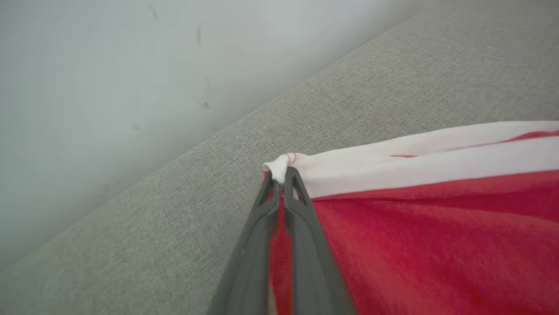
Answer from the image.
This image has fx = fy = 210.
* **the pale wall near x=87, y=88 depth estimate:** 187 millimeters
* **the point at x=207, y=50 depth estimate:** 230 millimeters
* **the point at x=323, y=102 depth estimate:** 168 millimeters
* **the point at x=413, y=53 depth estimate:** 188 millimeters
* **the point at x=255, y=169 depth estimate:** 139 millimeters
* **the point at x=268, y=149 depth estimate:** 147 millimeters
